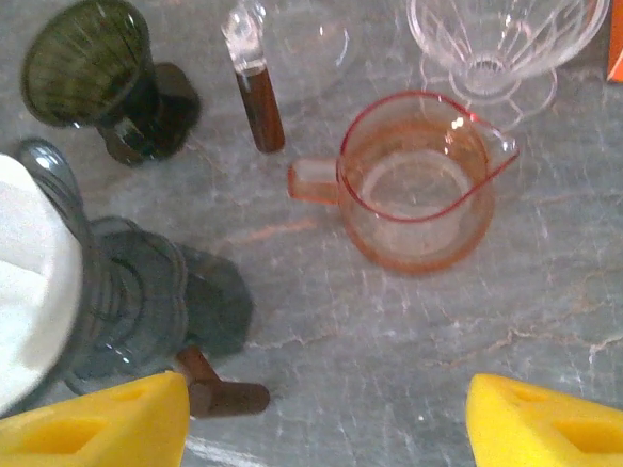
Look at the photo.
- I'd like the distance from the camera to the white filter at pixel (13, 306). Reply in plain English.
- The white filter at pixel (13, 306) appears at a camera distance of 19.0 centimeters.
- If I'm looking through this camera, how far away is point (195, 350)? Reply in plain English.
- The camera sees point (195, 350) at a depth of 23.7 centimeters.
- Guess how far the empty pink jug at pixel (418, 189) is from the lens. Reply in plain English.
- From where the picture was taken, the empty pink jug at pixel (418, 189) is about 30.0 centimeters away.
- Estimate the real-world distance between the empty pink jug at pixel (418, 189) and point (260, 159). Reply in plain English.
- Measured in 3D, the distance from the empty pink jug at pixel (418, 189) to point (260, 159) is 12.8 centimeters.
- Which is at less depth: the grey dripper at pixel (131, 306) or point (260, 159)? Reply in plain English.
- Looking at the grey dripper at pixel (131, 306) and point (260, 159), the camera sits closer to the grey dripper at pixel (131, 306).
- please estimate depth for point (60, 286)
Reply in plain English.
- Point (60, 286) has a depth from the camera of 14.4 centimeters.
